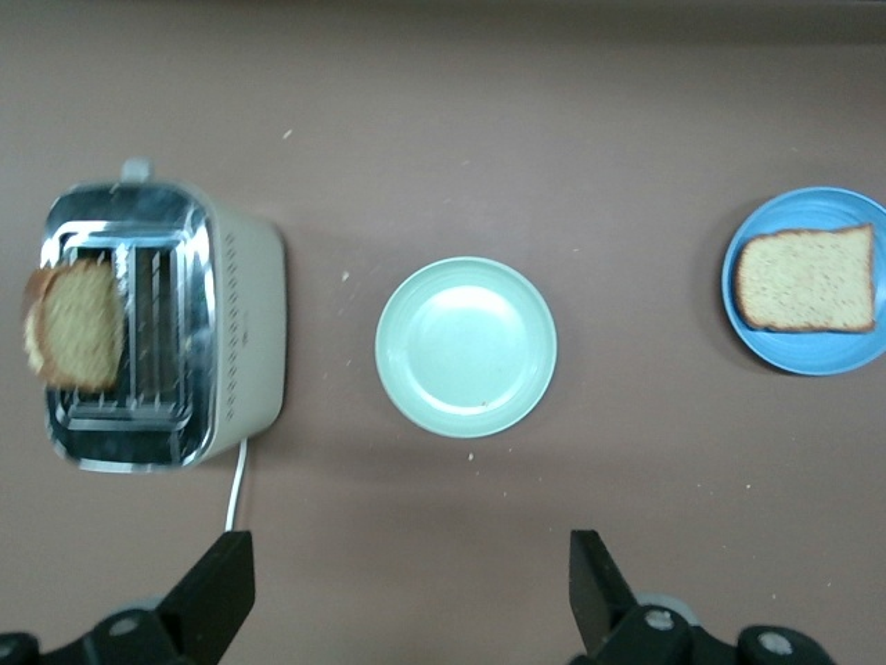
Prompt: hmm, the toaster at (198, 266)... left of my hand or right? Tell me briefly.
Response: Left, no doubt.

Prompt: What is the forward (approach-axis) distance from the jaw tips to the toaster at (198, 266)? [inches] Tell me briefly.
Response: Close to 11.4 inches.

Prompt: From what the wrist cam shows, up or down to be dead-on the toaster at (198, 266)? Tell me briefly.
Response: Up, toward the toaster at (198, 266).

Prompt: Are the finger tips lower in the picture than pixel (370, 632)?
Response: No.

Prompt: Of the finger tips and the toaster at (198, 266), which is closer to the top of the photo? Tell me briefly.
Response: The toaster at (198, 266) is closer to the top edge than the finger tips.

